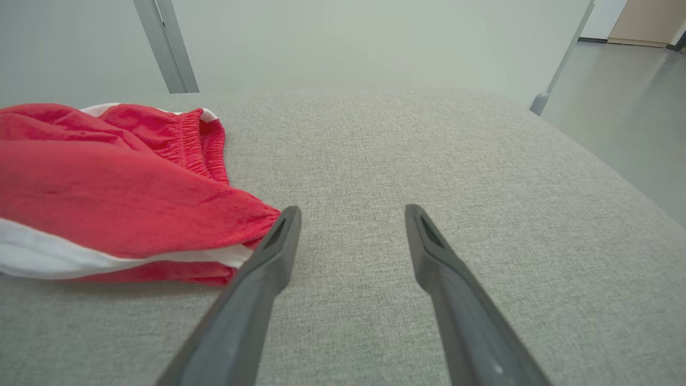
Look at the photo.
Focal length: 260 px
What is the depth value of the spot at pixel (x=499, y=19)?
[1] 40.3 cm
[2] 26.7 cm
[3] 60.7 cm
[3]
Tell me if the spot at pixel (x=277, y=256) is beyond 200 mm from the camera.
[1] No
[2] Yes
[1]
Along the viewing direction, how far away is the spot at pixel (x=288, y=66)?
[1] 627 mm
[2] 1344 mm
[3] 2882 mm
[1]
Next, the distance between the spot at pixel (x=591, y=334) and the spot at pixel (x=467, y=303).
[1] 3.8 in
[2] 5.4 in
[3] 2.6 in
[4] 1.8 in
[2]
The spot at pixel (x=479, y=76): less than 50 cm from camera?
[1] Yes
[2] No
[2]
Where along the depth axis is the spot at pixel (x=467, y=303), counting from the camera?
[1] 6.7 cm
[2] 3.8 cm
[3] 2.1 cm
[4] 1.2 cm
[1]
